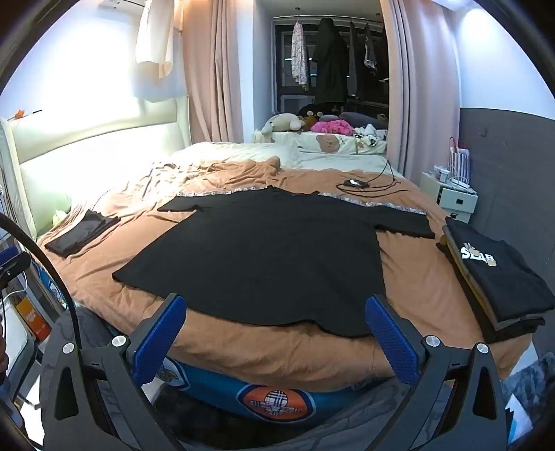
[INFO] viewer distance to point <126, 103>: 0.958 m.
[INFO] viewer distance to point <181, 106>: 1.510 m.
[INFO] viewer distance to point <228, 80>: 1.466 m.
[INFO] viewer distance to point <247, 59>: 1.397 m.
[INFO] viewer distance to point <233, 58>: 1.362 m.
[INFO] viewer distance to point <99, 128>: 0.814 m.
